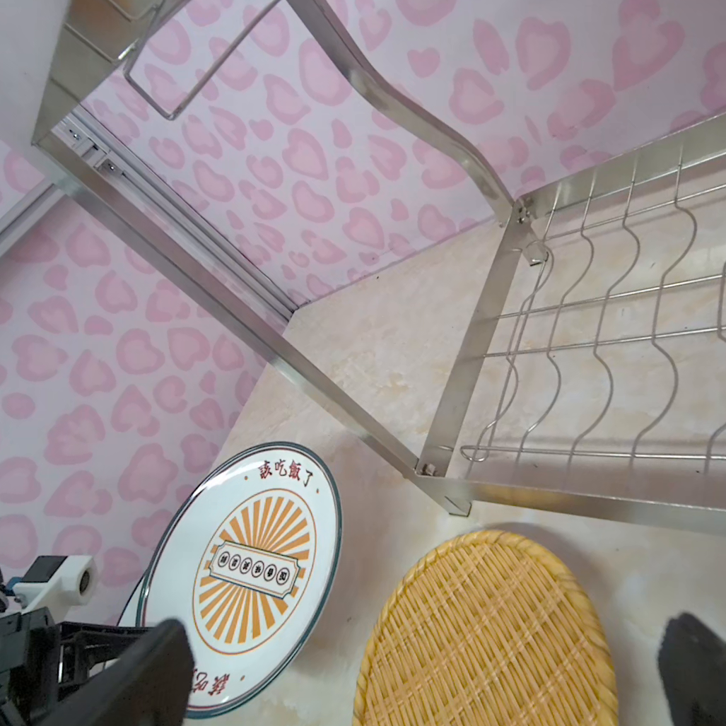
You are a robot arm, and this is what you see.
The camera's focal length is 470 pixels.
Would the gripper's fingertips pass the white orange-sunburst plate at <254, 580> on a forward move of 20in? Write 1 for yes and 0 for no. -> 1
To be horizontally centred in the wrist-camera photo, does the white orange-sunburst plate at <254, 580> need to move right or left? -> Right
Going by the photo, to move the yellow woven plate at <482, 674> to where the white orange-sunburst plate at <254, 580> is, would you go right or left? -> Left
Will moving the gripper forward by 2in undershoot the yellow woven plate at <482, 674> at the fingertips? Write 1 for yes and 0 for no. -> 1
